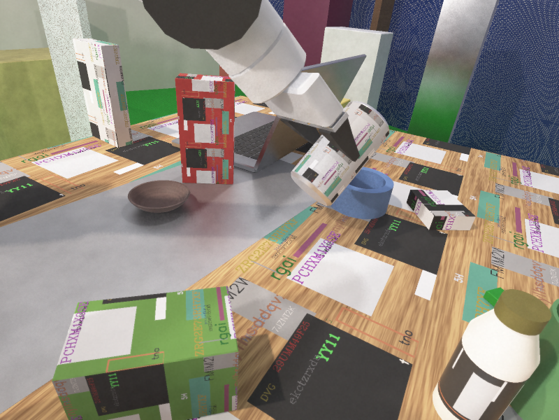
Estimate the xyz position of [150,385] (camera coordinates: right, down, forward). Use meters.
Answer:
(-0.090, 0.122, 0.241)

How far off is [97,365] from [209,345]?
0.238 ft

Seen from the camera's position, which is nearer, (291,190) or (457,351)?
(457,351)

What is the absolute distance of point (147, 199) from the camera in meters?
0.548

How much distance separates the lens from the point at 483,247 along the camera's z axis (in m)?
0.516

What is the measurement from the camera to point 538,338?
0.236m

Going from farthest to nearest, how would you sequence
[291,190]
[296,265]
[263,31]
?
[291,190], [296,265], [263,31]

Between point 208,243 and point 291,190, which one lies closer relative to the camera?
point 208,243

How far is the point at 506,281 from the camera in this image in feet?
1.482

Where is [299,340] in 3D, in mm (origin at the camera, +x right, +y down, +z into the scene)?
(20, 131, 347)

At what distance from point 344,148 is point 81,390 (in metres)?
0.317

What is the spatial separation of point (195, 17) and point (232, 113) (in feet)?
0.947

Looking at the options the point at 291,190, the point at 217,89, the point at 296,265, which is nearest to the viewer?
the point at 296,265

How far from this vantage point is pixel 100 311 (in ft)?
0.866

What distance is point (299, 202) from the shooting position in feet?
1.927

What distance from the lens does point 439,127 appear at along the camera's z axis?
5.736 feet

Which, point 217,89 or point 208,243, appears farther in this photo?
point 217,89

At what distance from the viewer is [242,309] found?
0.376 metres

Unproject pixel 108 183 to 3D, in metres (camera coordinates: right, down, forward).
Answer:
(-0.294, -0.046, 0.593)

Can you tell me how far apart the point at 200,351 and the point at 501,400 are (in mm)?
221

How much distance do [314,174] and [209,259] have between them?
0.562 ft

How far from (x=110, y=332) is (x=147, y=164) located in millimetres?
476

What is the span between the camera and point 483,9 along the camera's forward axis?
147.2 cm
